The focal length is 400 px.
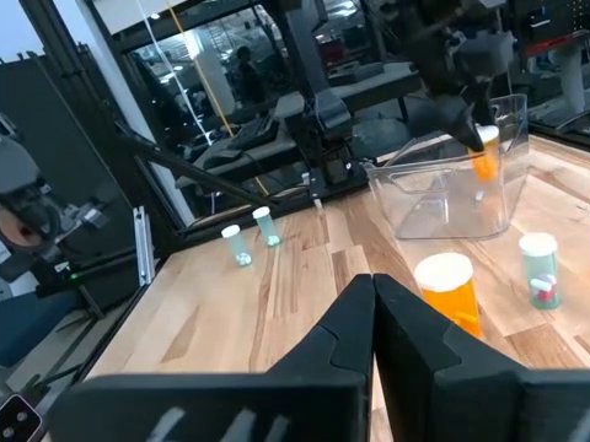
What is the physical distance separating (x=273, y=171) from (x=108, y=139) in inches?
19.07

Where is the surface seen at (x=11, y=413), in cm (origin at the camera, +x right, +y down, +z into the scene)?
(-26.3, 18.0, 40.0)

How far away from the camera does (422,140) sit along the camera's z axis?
59.3 centimetres

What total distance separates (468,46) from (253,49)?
3343 millimetres

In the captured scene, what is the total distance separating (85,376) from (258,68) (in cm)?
343.4

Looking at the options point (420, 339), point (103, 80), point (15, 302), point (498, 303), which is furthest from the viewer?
point (103, 80)

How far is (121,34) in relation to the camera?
3.51m

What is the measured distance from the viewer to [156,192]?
771 millimetres

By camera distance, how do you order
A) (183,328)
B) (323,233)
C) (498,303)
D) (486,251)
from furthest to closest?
(323,233) → (183,328) → (486,251) → (498,303)

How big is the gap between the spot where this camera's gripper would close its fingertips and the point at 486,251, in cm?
36.3

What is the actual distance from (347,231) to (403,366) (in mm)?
534

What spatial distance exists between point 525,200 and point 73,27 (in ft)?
12.12

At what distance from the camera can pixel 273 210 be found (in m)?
0.76

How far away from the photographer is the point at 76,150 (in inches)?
115.53

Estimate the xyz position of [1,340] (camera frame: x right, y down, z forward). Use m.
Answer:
(-1.052, 0.434, 1.547)

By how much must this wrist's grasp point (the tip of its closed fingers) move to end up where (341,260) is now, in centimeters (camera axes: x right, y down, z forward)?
(3.9, 3.5, 41.5)

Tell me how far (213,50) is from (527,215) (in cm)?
358.7

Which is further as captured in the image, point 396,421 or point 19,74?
point 19,74

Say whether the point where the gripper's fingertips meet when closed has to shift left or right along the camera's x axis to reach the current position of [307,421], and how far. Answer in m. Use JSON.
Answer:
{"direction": "left", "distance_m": 0.022}

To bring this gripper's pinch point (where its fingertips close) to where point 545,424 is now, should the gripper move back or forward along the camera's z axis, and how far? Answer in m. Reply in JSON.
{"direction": "back", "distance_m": 0.074}

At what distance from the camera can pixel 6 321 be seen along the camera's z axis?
171.3 centimetres

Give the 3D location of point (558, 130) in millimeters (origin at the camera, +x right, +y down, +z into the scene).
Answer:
(425, -146, 594)

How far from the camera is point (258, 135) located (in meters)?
1.19

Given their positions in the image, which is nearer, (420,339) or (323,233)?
(420,339)

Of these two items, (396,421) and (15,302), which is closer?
(396,421)

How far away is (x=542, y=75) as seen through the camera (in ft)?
9.96

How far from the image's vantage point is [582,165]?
50.8 cm
